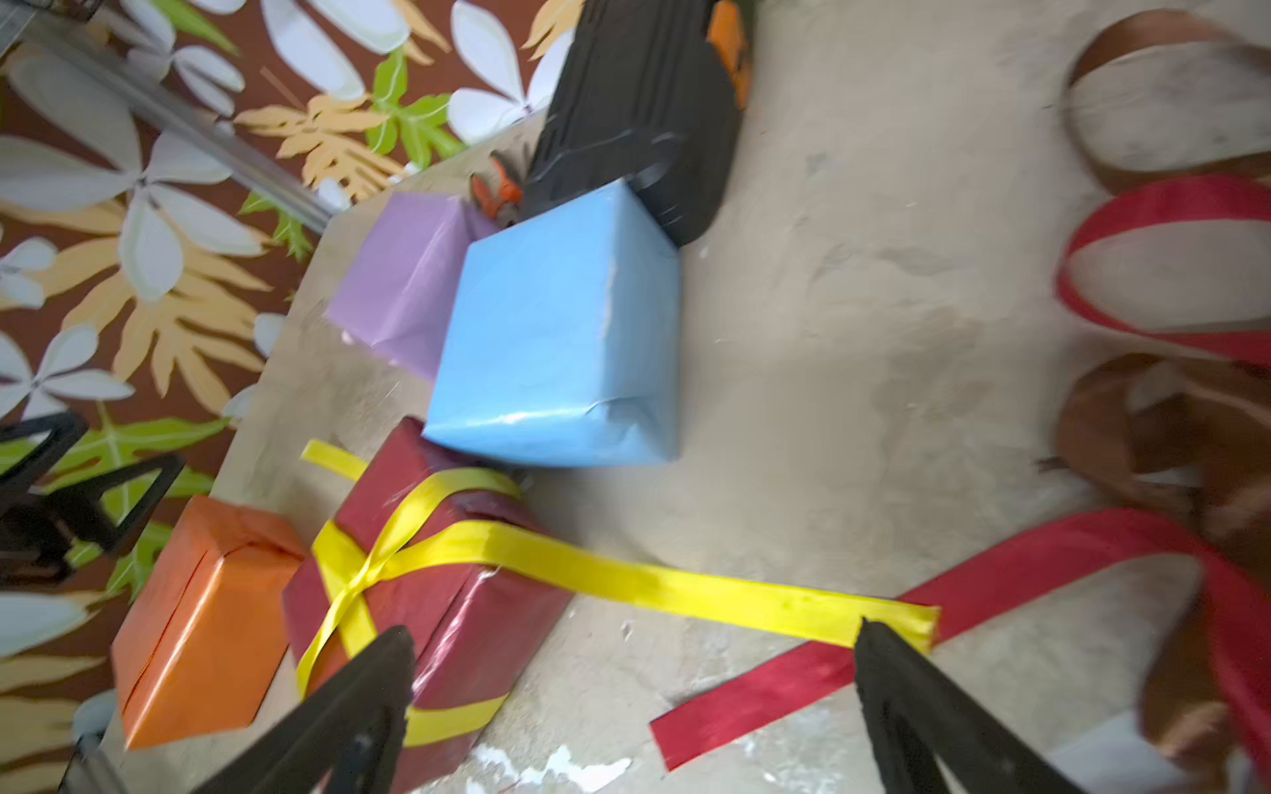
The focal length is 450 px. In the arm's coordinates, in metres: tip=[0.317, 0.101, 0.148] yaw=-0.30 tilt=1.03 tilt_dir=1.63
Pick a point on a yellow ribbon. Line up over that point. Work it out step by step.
Yellow ribbon: at (805, 613)
Where the gripper would land: (787, 646)
Offset right in the image ≈ 0.010 m
Offset up in the image ≈ 0.012 m
Image right, in the arm's axes = (cos(yaw), sin(yaw)) = (cos(-0.30), sin(-0.30)) = (0.955, -0.296)
Image up, in the arm's axes = (-sin(yaw), cos(yaw)) = (0.296, 0.955)
Move = offset right × image right + offset up × image up = 0.010 × (0.955, -0.296) + 0.012 × (0.296, 0.955) = (0.013, 0.009) m
Goal = tip + move = (0.317, 0.101) + (0.013, 0.009) = (0.330, 0.110) m
Distance to move = √(0.013² + 0.009²) = 0.016 m
Lined up already (within 0.02 m)? 0.016 < 0.02, so yes
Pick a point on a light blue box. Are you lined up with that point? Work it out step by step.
Light blue box: at (558, 378)
Where the gripper would land: (787, 646)
Offset right in the image ≈ -0.076 m
Offset up in the image ≈ 0.108 m
Image right, in the arm's axes = (cos(yaw), sin(yaw)) = (cos(-0.30), sin(-0.30)) = (0.955, -0.296)
Image up, in the arm's axes = (-sin(yaw), cos(yaw)) = (0.296, 0.955)
Move = offset right × image right + offset up × image up = -0.076 × (0.955, -0.296) + 0.108 × (0.296, 0.955) = (-0.041, 0.126) m
Goal = tip + move = (0.317, 0.101) + (-0.041, 0.126) = (0.276, 0.227) m
Distance to move = √((-0.041)² + 0.126²) = 0.133 m
Lined up (within 0.02 m)? 0.133 ≥ 0.02, so no
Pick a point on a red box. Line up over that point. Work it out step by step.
Red box: at (478, 616)
Where the gripper would land: (787, 646)
Offset right in the image ≈ -0.127 m
Offset up in the image ≈ 0.010 m
Image right, in the arm's axes = (cos(yaw), sin(yaw)) = (cos(-0.30), sin(-0.30)) = (0.955, -0.296)
Image up, in the arm's axes = (-sin(yaw), cos(yaw)) = (0.296, 0.955)
Move = offset right × image right + offset up × image up = -0.127 × (0.955, -0.296) + 0.010 × (0.296, 0.955) = (-0.118, 0.047) m
Goal = tip + move = (0.317, 0.101) + (-0.118, 0.047) = (0.199, 0.148) m
Distance to move = √((-0.118)² + 0.047²) = 0.127 m
Lined up already (within 0.02 m)? 0.127 ≥ 0.02, so no
